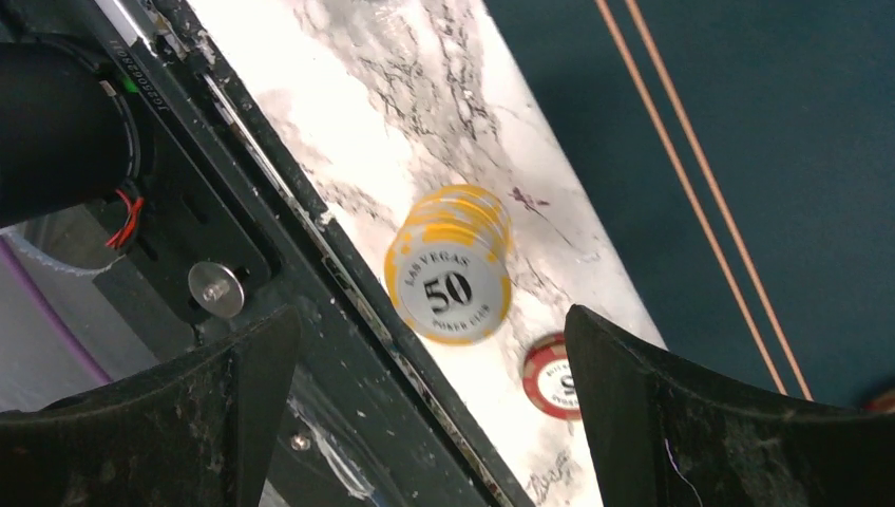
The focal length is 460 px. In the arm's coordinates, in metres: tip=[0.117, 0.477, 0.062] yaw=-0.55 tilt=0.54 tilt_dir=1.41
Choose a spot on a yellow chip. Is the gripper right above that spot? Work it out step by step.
Yellow chip: at (448, 281)
Where the gripper would land: (434, 314)
Gap right in the picture ≈ 0.005 m
Gap up in the picture ≈ 0.013 m
Picture right, in the arm's axes = (cos(yaw), sin(yaw)) = (cos(-0.55), sin(-0.55)) = (0.853, -0.523)
Picture up, in the arm's axes = (-sin(yaw), cos(yaw)) = (0.523, 0.853)
Move = gap right · picture right + gap up · picture up = 0.005 · (0.853, -0.523) + 0.013 · (0.523, 0.853) = (0.011, 0.008) m
New position = tip + move = (0.117, 0.477) + (0.011, 0.008) = (0.128, 0.485) m
Distance to move = √(0.011² + 0.008²) = 0.014 m
Lined up (within 0.02 m)? 0.014 < 0.02, so yes
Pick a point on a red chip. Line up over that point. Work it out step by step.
Red chip: at (552, 375)
Where the gripper would land: (434, 314)
Gap right in the picture ≈ 0.040 m
Gap up in the picture ≈ -0.048 m
Picture right, in the arm's axes = (cos(yaw), sin(yaw)) = (cos(-0.55), sin(-0.55)) = (0.853, -0.523)
Picture up, in the arm's axes = (-sin(yaw), cos(yaw)) = (0.523, 0.853)
Move = gap right · picture right + gap up · picture up = 0.040 · (0.853, -0.523) + (-0.048) · (0.523, 0.853) = (0.009, -0.062) m
New position = tip + move = (0.117, 0.477) + (0.009, -0.062) = (0.126, 0.415) m
Distance to move = √(0.009² + (-0.062)²) = 0.063 m
Lined up to begin with (within 0.02 m)? 0.063 ≥ 0.02, so no
